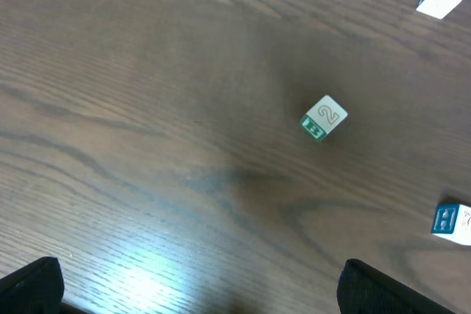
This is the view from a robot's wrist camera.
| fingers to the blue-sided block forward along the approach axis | 17.1 centimetres |
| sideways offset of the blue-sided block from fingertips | 24.3 centimetres right |
